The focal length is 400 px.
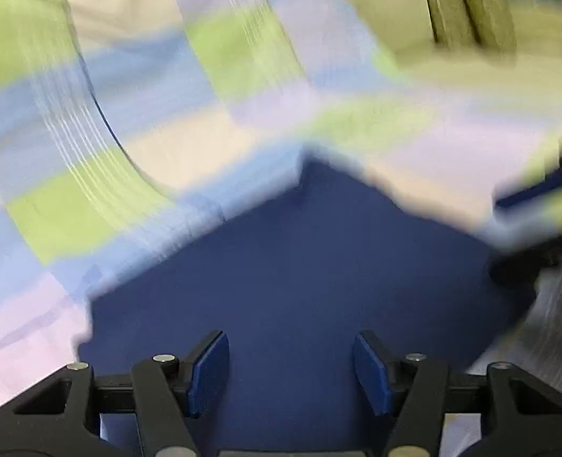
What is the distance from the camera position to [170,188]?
46.0 centimetres

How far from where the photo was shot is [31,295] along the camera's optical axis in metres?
0.326

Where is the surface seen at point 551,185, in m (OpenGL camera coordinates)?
(0.156, 0.027, -0.186)

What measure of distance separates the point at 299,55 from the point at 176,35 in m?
0.222

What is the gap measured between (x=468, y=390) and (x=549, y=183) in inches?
6.43

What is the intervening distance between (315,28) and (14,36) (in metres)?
0.508

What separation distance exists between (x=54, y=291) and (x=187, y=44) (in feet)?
1.332

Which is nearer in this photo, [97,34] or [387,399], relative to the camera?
[387,399]

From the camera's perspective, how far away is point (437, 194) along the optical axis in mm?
352

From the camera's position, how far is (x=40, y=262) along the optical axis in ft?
1.207

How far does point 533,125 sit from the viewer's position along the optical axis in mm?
416

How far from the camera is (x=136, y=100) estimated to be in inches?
19.64

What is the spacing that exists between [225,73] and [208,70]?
28mm

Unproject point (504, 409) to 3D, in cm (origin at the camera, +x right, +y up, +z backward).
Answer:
(4.6, -3.7, -6.4)

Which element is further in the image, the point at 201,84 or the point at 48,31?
the point at 201,84

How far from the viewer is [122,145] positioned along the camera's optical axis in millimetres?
480

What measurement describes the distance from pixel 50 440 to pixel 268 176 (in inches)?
15.24

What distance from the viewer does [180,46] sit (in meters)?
0.532

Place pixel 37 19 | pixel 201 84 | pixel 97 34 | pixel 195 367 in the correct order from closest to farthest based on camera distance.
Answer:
pixel 195 367
pixel 37 19
pixel 97 34
pixel 201 84

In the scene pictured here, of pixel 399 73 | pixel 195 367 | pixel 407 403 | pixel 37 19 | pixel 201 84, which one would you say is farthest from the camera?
pixel 399 73

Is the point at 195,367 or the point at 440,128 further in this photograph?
the point at 440,128

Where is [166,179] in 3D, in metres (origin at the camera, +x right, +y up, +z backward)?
(-0.144, 0.062, -0.474)

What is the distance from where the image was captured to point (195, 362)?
0.105 m
